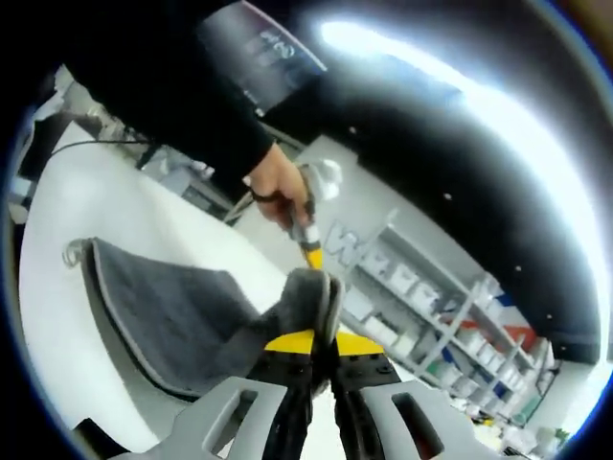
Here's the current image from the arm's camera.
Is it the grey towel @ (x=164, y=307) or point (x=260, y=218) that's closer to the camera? grey towel @ (x=164, y=307)
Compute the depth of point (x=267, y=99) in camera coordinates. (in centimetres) 57.7
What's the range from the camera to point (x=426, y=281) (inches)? 102.4
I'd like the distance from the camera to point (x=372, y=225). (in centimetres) 286.6
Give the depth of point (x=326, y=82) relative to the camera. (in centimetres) 229.8
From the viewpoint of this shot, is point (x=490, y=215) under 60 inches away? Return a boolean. false
